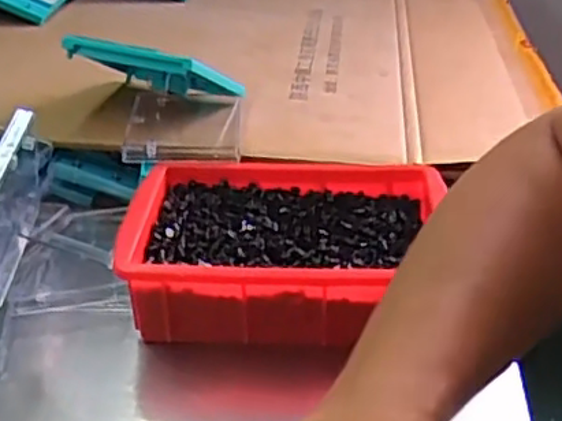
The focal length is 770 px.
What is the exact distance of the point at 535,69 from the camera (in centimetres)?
71.0

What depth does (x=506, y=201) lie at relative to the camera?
1.110 feet

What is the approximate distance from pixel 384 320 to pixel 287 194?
0.233 m

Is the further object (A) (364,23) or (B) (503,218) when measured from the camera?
(A) (364,23)

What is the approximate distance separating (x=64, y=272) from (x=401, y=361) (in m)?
0.313

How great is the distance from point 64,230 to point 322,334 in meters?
0.226

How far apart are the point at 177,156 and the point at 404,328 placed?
292mm

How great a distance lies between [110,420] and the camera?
41.8 centimetres

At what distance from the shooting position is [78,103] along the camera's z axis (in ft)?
2.138

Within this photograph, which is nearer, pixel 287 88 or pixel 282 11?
pixel 287 88

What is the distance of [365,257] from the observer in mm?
490

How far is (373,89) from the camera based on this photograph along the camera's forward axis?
677 mm

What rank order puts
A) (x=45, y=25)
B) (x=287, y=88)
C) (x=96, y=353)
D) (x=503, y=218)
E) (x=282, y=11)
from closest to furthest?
(x=503, y=218)
(x=96, y=353)
(x=287, y=88)
(x=45, y=25)
(x=282, y=11)

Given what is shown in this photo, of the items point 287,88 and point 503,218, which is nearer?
point 503,218

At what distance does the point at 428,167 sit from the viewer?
537 mm

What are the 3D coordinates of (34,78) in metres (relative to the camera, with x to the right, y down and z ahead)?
(-0.219, -0.117, 0.690)

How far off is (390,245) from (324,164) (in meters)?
0.084

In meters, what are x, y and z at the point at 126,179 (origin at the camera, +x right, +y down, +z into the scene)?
(-0.116, -0.023, 0.579)

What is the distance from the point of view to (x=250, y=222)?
514 mm

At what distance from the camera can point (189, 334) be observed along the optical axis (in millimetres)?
465

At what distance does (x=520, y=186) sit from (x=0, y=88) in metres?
0.500

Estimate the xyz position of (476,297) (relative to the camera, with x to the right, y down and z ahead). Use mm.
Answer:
(78, 35, 306)

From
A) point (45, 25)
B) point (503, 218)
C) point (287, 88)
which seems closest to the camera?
point (503, 218)
